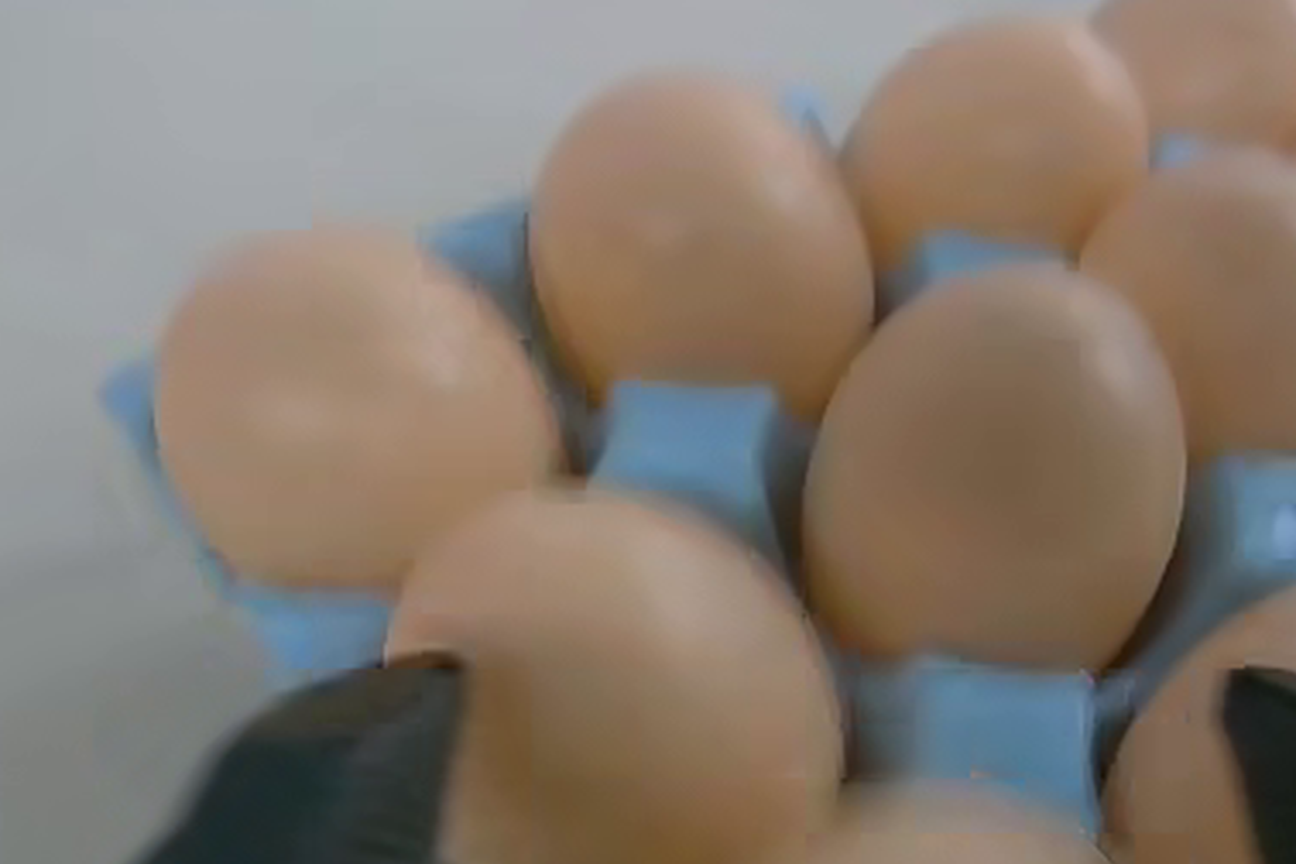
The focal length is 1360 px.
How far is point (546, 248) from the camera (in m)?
0.144
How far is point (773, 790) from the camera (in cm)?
10.6
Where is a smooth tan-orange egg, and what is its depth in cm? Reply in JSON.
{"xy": [999, 457], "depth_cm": 12.0}
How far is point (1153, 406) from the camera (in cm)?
12.5
